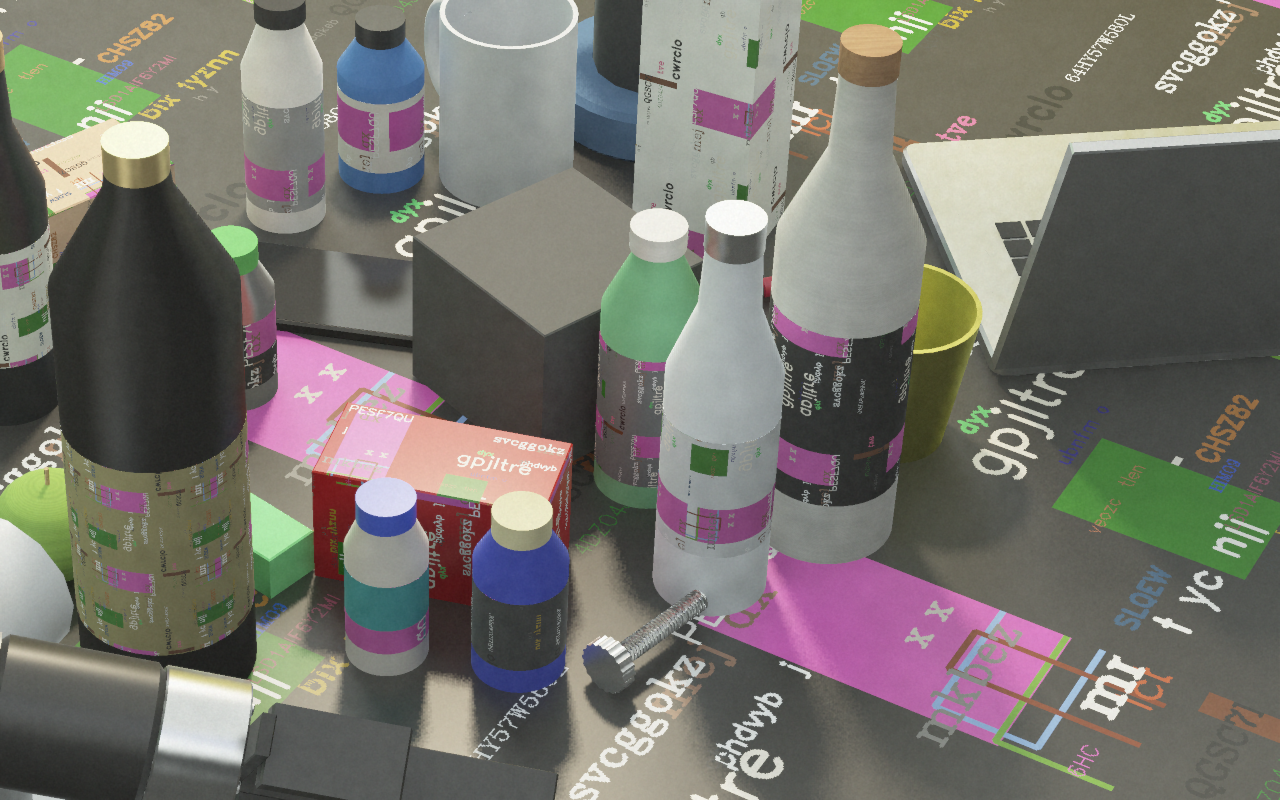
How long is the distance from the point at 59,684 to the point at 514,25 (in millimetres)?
800

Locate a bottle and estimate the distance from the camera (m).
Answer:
(154,420), 1.433 m

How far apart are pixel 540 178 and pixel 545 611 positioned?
1.403 feet

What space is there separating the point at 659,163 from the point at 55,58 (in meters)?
0.433

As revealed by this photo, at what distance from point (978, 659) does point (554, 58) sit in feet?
1.548

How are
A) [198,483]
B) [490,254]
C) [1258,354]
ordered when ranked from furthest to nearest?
[1258,354] > [490,254] > [198,483]

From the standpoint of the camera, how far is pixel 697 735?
1.552 meters

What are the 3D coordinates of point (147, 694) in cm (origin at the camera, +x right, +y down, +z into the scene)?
(-19.1, 11.4, 121.5)

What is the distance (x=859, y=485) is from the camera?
1628 mm

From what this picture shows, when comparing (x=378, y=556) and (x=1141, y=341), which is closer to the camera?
(x=378, y=556)

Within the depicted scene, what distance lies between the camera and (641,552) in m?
1.659

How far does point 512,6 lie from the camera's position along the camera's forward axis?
1907mm

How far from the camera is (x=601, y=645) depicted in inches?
61.38

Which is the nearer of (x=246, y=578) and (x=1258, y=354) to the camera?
(x=246, y=578)

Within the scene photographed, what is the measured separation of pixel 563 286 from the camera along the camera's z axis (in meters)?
1.680

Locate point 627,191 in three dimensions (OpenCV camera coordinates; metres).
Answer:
(-0.008, -0.128, 1.925)

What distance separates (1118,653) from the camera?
161.3 centimetres

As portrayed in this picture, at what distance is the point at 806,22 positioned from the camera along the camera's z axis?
6.861 ft

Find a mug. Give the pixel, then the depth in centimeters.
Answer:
[502, 92], 185.1 centimeters
